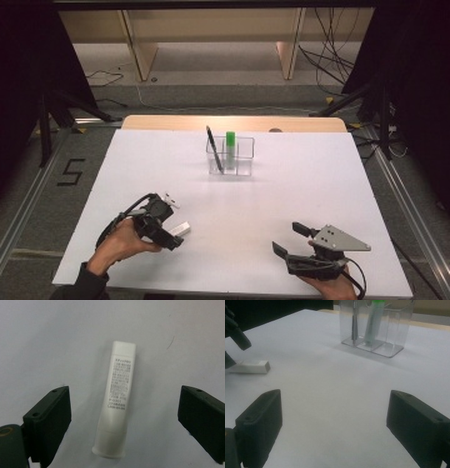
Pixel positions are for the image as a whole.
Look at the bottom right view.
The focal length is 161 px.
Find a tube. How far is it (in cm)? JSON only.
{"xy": [372, 325], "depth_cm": 29.2}
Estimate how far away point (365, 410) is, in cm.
21.4
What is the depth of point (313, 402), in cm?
23.7
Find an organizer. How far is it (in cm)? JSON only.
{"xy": [392, 329], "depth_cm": 27.2}
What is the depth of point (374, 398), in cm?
22.9
